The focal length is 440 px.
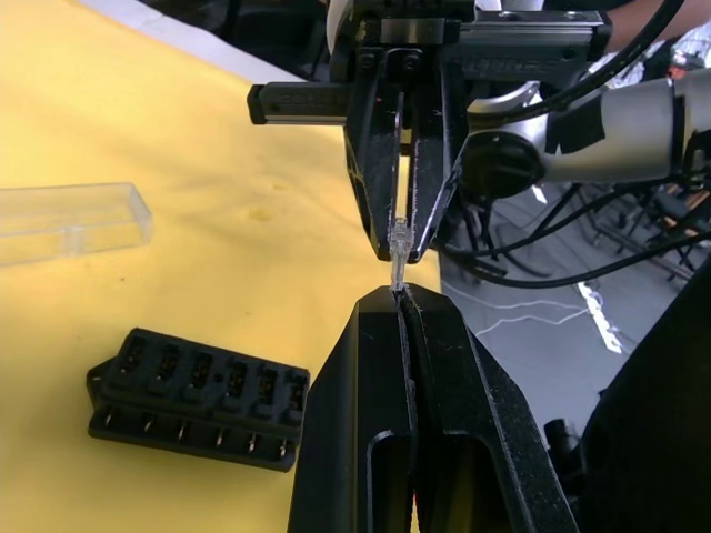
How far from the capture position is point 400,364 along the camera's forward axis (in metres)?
0.07

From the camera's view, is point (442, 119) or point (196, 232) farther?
point (196, 232)

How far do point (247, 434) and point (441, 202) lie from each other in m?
0.14

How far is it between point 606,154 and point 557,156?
0.106ft

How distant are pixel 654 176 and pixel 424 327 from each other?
323mm

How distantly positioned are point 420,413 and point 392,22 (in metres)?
0.13

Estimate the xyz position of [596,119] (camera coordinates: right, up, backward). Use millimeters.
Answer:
(169, 98, -305)

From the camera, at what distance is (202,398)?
0.18 metres

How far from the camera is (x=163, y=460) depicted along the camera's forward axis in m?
0.19

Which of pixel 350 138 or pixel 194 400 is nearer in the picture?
pixel 350 138

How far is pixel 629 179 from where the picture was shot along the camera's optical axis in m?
0.32

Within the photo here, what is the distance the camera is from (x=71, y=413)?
19.1 cm

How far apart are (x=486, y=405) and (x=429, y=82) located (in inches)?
4.31

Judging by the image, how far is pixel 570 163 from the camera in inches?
12.62

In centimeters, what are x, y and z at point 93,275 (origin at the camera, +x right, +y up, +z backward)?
(-14.7, -1.0, -24.4)

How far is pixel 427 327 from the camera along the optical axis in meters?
0.07

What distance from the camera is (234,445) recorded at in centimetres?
19.4

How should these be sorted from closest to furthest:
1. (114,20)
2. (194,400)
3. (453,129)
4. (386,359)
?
1. (386,359)
2. (453,129)
3. (194,400)
4. (114,20)

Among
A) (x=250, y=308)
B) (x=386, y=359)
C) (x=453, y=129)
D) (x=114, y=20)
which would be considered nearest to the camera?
(x=386, y=359)

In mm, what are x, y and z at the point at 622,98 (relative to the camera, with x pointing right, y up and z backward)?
(185, 110, -298)

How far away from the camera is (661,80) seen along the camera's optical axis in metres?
0.29

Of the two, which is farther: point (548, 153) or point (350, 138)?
point (548, 153)

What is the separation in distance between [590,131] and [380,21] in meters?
0.23
